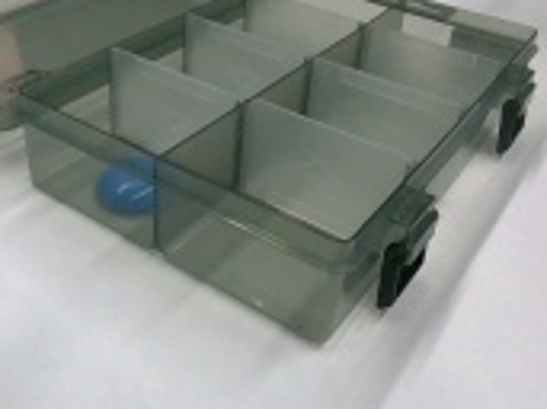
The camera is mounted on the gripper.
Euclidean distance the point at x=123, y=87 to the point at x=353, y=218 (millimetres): 106
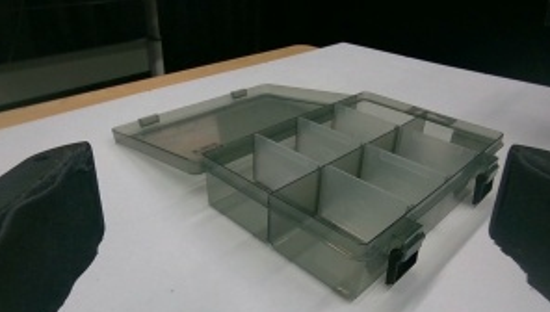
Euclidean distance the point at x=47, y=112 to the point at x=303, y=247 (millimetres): 368
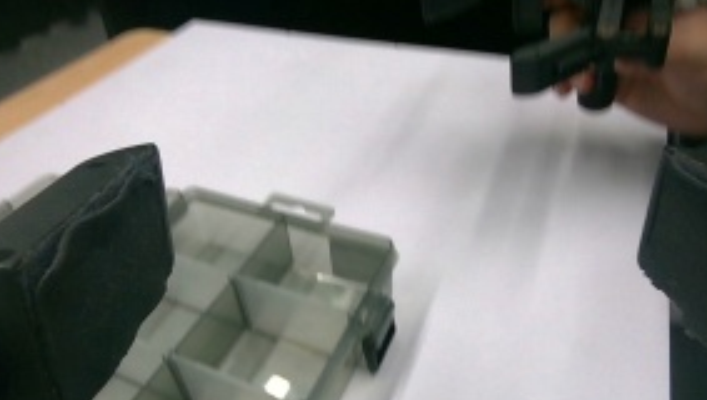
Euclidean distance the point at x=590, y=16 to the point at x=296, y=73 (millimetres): 304
